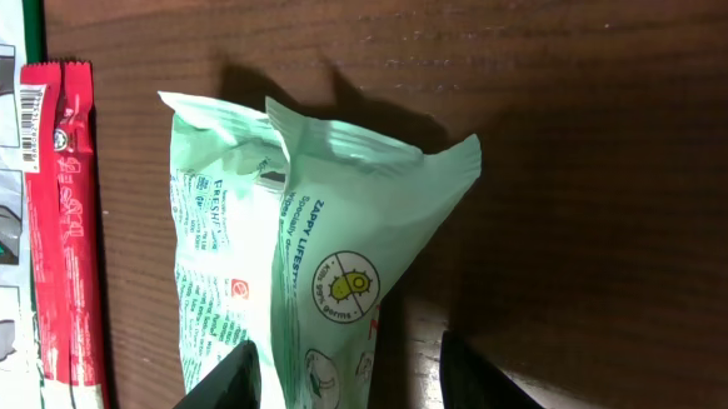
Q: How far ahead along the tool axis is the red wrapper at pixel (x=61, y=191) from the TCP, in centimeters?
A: 6.7
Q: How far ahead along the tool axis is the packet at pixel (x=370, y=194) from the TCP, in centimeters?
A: 1.1
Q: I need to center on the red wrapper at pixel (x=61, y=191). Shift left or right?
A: left
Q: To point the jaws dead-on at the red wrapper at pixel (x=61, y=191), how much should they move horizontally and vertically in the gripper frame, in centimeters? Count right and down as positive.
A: -10.3, -2.0
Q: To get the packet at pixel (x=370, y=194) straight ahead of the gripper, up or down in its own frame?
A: up
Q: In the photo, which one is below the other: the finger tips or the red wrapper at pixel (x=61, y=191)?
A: the finger tips
